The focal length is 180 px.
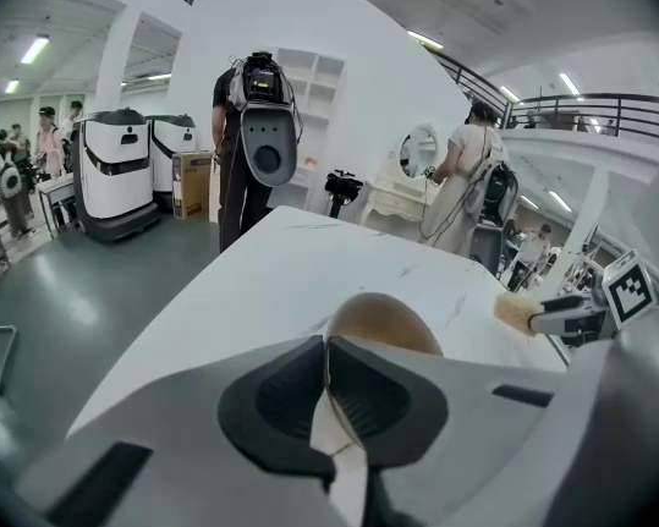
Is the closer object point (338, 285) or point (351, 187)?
point (338, 285)

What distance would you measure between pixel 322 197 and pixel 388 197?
2.552ft

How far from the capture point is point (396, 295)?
28.9 centimetres

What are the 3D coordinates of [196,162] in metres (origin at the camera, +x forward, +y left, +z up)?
(1.462, 1.362, 1.014)

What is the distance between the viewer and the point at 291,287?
244 millimetres

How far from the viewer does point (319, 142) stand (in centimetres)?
176.2

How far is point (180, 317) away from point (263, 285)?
105 mm

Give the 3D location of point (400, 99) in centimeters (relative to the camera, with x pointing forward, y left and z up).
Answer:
(152.8, -80.4, 180.3)

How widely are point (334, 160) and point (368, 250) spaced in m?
1.86

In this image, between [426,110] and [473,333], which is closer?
[473,333]

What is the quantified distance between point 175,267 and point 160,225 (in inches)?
29.23

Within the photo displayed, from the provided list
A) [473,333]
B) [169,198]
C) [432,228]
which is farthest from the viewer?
[169,198]

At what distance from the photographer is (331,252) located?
0.35 metres

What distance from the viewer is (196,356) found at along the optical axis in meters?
0.14

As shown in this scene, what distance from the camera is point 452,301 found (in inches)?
12.35

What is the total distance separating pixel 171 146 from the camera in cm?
130.9

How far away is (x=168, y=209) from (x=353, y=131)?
222.8cm

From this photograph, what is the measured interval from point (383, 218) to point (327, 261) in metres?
1.83

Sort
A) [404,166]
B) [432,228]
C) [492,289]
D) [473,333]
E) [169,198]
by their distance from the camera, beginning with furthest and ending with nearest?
[404,166] > [169,198] > [432,228] > [492,289] > [473,333]

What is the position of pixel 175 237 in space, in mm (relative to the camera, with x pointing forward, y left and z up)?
(1386, 1415, 213)

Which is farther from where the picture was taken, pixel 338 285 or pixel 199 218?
pixel 199 218

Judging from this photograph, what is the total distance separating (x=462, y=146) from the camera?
0.90 m

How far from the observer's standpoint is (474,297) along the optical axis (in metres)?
0.35
